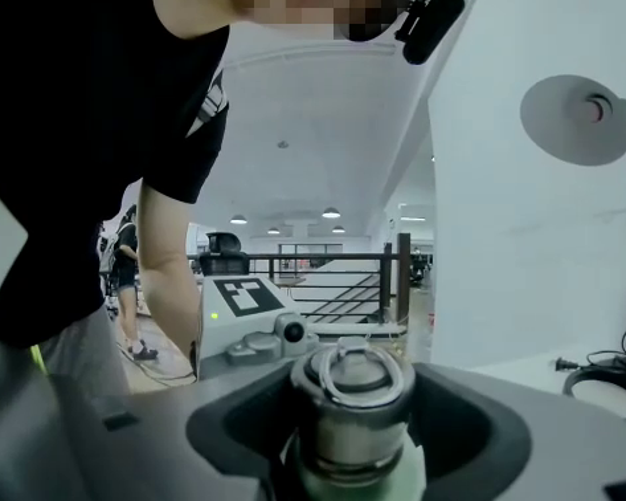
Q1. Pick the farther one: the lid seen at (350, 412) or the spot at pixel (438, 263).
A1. spot at pixel (438, 263)

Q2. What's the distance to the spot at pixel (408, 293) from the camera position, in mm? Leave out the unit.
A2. 2095

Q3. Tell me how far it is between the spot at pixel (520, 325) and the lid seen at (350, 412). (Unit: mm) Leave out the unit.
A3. 683

